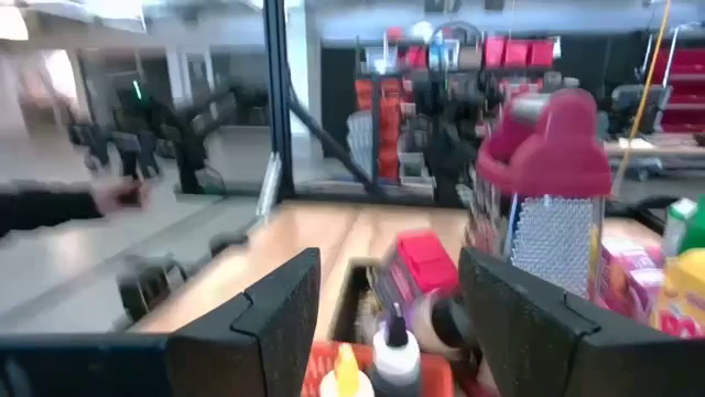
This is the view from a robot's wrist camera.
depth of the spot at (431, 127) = 58 centimetres
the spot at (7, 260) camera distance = 237 centimetres
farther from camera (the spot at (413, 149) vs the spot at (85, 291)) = the spot at (85, 291)
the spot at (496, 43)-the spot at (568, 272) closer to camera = the spot at (568, 272)
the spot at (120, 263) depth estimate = 236 centimetres
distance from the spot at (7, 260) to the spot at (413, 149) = 306 centimetres
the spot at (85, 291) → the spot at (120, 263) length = 37 centimetres
